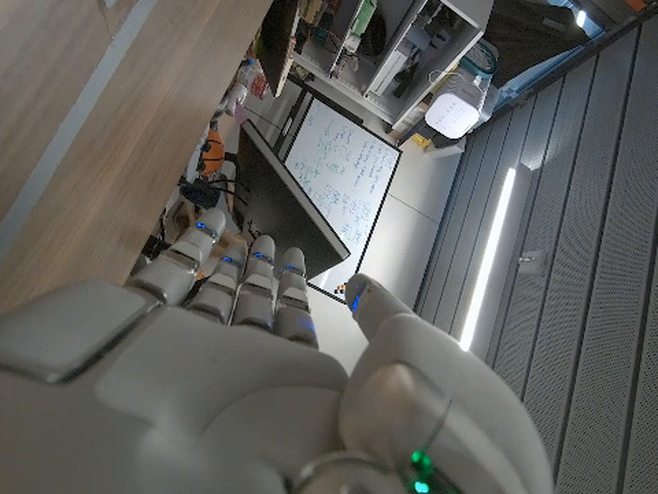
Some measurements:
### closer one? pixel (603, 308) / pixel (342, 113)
pixel (603, 308)

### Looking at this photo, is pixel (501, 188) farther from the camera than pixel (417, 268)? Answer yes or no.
no

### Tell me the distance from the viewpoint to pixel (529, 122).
around 2.2 m

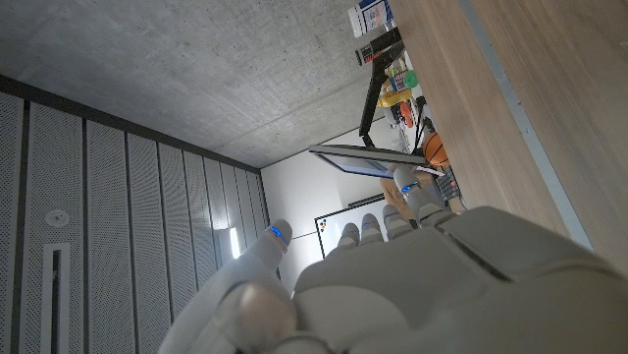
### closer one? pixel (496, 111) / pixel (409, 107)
pixel (496, 111)

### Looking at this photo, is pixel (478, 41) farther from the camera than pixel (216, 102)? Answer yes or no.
no

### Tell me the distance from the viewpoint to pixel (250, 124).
around 1.8 m

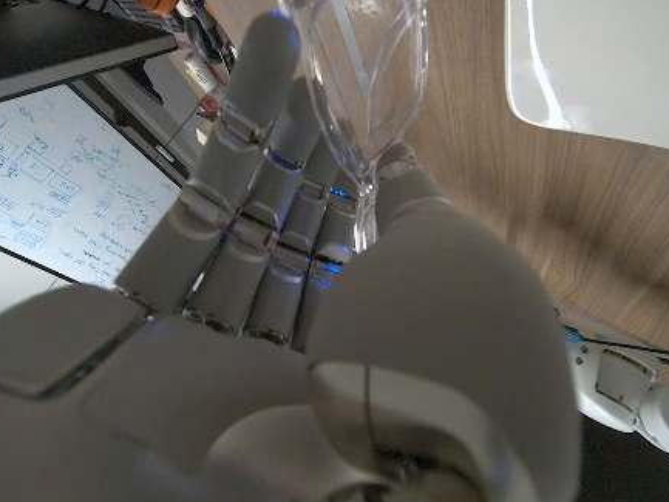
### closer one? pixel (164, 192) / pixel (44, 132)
pixel (44, 132)

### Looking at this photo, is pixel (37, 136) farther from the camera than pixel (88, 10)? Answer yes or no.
yes

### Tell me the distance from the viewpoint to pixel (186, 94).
around 1.9 m

